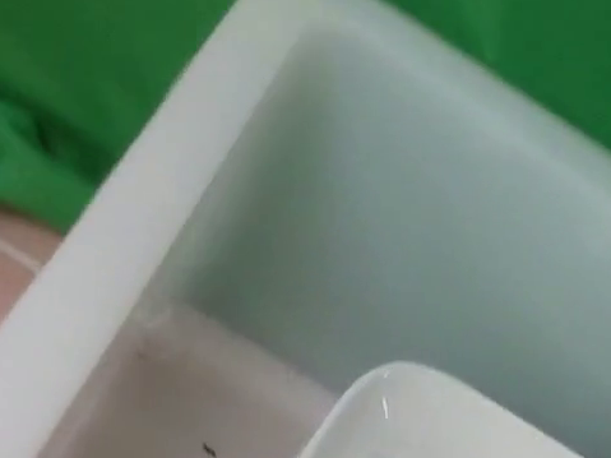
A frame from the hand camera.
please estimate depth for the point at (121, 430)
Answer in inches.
That's 15.8 inches.
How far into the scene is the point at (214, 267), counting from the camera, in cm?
I'd say 40.0 centimetres.
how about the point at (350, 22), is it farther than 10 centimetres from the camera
Yes
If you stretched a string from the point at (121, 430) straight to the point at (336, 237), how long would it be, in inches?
About 4.0 inches.
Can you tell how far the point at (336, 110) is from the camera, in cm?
Around 34.6 centimetres.
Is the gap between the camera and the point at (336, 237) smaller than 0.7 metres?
Yes
